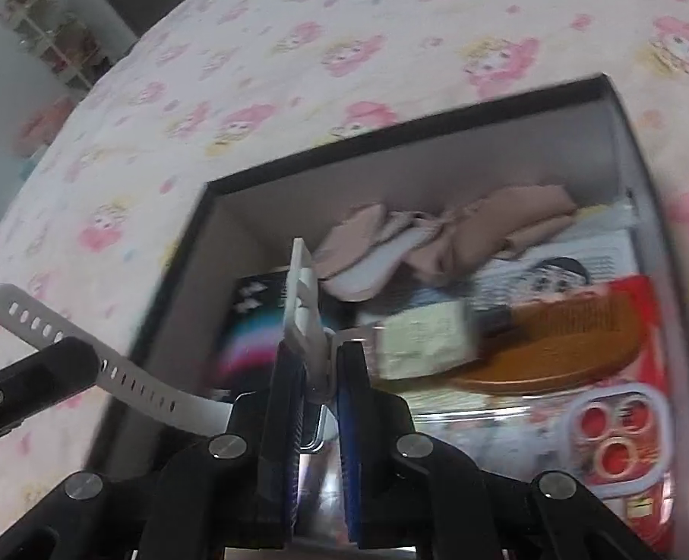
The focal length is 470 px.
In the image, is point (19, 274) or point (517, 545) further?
point (19, 274)

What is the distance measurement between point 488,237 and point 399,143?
83mm

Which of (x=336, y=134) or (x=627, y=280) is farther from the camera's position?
(x=336, y=134)

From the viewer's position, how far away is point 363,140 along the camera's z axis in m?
0.293

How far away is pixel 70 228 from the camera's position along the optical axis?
0.605 metres

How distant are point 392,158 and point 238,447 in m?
0.246

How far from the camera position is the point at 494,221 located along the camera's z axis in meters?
0.262

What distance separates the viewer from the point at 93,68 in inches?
83.89

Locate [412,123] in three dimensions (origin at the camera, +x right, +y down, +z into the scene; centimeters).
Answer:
(4.2, -9.5, 27.5)

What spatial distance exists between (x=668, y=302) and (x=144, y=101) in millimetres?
860

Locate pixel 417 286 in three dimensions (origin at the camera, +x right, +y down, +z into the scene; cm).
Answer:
(4.5, 0.5, 28.9)

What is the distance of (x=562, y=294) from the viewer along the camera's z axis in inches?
9.16

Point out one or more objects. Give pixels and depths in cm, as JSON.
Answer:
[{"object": "box", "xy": [400, 143], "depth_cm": 28.7}]

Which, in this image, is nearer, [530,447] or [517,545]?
[517,545]

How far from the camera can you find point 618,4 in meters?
0.354

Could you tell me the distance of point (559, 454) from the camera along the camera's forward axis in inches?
7.06

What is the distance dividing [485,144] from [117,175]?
567 mm

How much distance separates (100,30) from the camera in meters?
2.254
